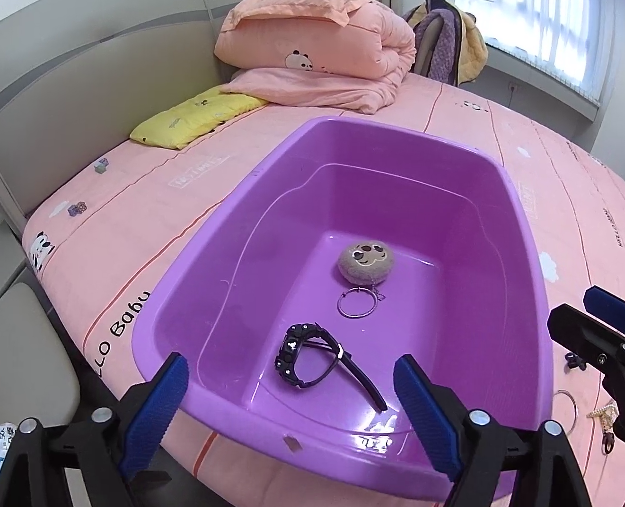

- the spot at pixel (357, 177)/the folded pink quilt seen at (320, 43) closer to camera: The spot at pixel (357, 177).
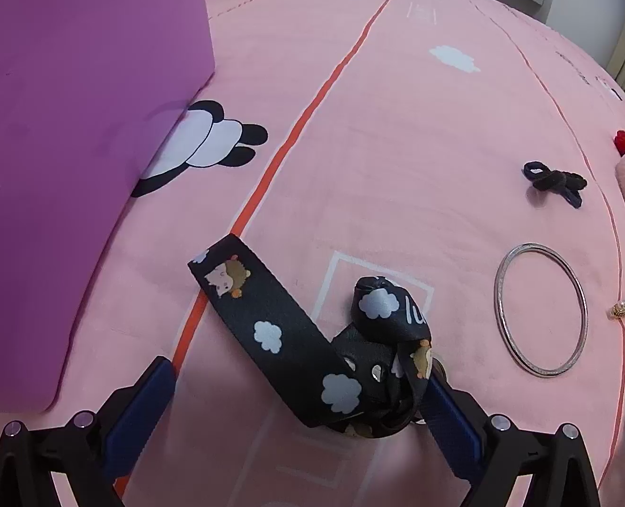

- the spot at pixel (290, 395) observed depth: 3.1 inches.
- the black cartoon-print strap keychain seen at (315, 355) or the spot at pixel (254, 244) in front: The black cartoon-print strap keychain seen at (315, 355).
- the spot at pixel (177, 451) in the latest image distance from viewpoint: 3.3 inches.
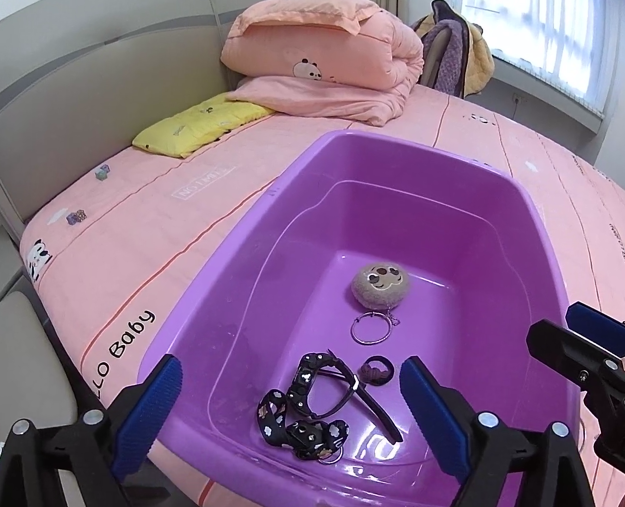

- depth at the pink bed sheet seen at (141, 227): 18.7 inches.
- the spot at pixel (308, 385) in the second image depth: 3.1 inches.
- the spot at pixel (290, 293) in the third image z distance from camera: 11.8 inches.
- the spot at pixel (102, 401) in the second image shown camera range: 3.6 inches.
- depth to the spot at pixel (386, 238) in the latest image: 16.1 inches.
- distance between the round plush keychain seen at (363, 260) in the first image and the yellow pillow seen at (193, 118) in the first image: 27.0 inches.
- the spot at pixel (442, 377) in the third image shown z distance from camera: 12.0 inches.
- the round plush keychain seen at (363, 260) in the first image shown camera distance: 14.8 inches.
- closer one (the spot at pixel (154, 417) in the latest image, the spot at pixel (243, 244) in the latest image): The spot at pixel (154, 417) in the latest image.
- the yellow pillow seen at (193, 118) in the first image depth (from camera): 29.1 inches.
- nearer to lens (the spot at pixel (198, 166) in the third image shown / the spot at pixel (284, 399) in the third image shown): The spot at pixel (284, 399) in the third image shown.
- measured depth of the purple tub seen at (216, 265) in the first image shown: 8.2 inches.
